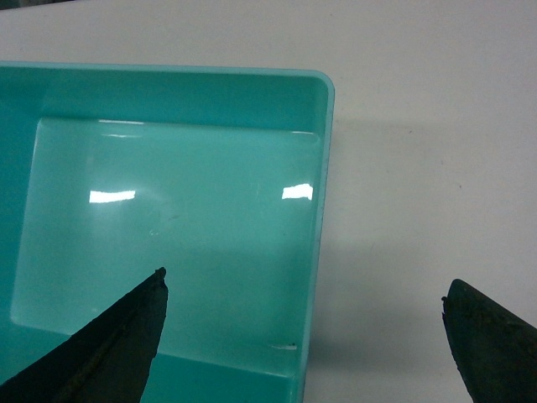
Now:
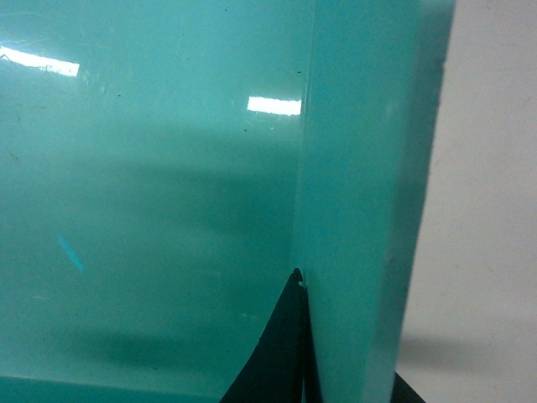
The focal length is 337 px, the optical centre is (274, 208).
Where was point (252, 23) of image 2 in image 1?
[251, 244]
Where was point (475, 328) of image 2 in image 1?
[389, 377]
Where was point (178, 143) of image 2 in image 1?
[226, 302]
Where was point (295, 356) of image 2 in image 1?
on the gripper
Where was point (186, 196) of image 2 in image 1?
[233, 326]
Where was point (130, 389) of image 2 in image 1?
out of view
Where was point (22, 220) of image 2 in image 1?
[161, 348]
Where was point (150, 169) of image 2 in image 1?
[215, 315]
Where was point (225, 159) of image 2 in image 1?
[248, 306]
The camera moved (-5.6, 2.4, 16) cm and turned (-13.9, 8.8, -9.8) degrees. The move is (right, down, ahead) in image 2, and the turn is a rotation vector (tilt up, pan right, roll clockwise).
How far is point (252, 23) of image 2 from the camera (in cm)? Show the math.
Match in image 1: (251, 244)
Lens distortion: small
Without the rotation = (251, 244) rotated by (13.9, -8.8, 9.8) degrees = (199, 153)
Parallax in y = 153 − 23 = 130 px
Pixels from centre = 153 − 208 = -55 px
Depth = (focal length × move down − pixels from centre × move ahead) ÷ parallax = (337 × 2.4 − (-55) × 16) ÷ 130 = (808.8 − (-880)) ÷ 130 = 1688.8 ÷ 130 = 13.0 cm
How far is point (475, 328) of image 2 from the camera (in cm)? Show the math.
Match in image 1: (389, 377)
Lens distortion: small
Without the rotation = (389, 377) rotated by (13.9, -8.8, 9.8) degrees = (306, 291)
Parallax in x = 306 − 475 = -169 px
Pixels from centre = 306 − 274 = 32 px
Depth = (focal length × move right − pixels from centre × move ahead) ÷ parallax = (337 × (-5.6) − 32 × 16) ÷ (-169) = (-1887.2 − 512) ÷ (-169) = -2399.2 ÷ (-169) = 14.2 cm
